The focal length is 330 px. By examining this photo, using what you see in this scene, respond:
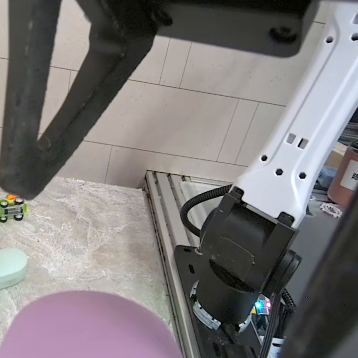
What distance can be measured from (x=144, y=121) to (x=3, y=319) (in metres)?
0.41

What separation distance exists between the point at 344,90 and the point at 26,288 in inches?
14.89

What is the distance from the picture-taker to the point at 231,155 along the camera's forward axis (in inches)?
28.08

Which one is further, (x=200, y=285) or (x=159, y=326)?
(x=200, y=285)

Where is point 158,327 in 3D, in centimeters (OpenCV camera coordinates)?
(-0.6, 3.4, 8.4)

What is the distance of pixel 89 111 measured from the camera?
10.9cm

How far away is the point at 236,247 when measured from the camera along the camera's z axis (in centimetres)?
36.6

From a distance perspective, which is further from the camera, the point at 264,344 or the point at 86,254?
the point at 86,254

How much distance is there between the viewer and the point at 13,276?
0.36 meters

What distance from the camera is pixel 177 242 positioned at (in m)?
0.52

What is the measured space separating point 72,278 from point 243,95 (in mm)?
433

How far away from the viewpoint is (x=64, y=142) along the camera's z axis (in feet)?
0.34

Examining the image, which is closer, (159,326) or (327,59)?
(159,326)

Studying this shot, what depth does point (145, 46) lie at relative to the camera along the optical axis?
122 mm

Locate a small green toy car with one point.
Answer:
(11, 211)

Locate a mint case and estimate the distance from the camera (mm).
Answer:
(2, 269), 355 mm

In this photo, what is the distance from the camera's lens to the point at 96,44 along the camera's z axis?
0.367 ft

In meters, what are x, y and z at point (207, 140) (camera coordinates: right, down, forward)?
(0.046, -0.069, 0.685)

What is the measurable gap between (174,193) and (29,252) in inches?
11.88
